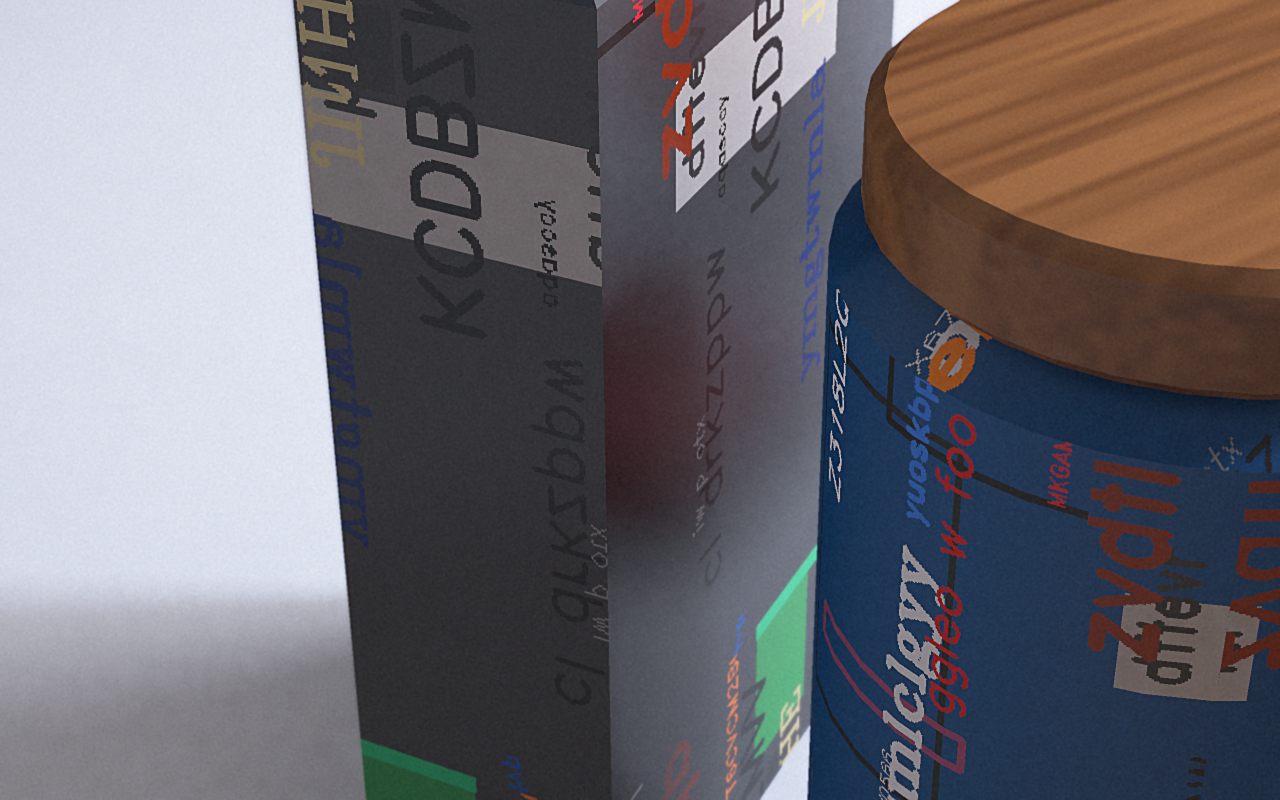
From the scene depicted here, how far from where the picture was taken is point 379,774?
35.3 centimetres

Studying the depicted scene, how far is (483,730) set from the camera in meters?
0.338

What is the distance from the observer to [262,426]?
0.486m

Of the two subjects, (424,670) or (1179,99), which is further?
(424,670)

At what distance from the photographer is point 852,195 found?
0.946 feet

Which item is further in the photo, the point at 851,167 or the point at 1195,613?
the point at 851,167

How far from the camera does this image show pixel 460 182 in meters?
0.291

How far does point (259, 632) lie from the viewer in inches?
17.01

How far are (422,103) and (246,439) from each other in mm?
206

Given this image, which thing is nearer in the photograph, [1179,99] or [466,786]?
[1179,99]

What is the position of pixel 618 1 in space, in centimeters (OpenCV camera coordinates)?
(-0.2, -4.4, 27.4)

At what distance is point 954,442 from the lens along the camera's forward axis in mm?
257

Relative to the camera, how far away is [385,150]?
11.56 inches

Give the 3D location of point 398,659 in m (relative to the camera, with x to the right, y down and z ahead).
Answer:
(-0.033, 0.036, 0.338)

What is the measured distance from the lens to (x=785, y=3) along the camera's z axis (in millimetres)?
320

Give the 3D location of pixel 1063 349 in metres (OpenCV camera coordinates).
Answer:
(0.042, -0.005, 0.246)

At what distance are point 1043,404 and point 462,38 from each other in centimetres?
8.0

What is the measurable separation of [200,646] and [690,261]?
0.510 ft

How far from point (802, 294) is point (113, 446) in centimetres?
18.1

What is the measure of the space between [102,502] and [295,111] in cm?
16.5

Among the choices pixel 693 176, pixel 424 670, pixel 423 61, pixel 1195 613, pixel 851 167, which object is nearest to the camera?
pixel 1195 613

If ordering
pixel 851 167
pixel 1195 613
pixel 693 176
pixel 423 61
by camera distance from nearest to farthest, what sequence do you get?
pixel 1195 613 → pixel 423 61 → pixel 693 176 → pixel 851 167
